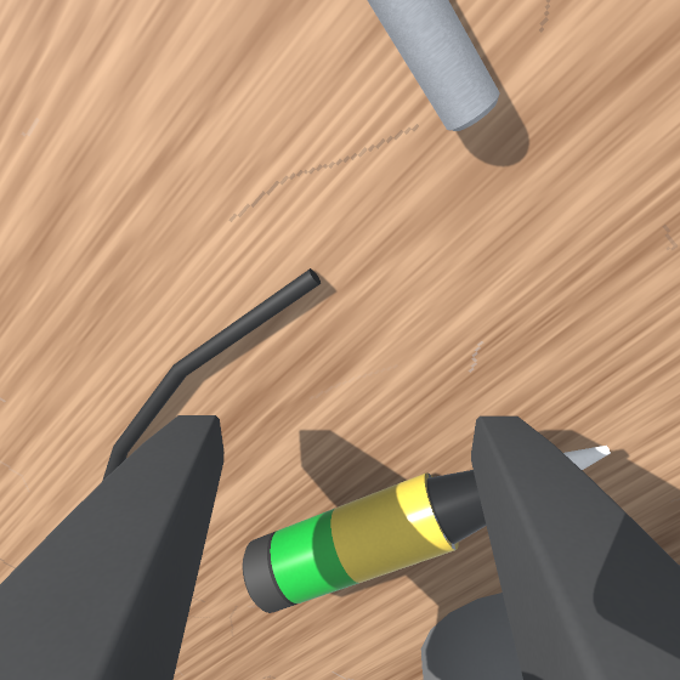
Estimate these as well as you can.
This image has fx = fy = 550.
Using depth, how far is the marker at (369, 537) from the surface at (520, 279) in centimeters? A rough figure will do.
7
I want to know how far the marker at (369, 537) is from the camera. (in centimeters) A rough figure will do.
13
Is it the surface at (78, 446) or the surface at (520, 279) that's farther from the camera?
surface at (78, 446)
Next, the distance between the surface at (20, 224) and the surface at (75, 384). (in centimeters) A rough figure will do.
4
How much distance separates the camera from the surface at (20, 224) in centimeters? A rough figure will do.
11
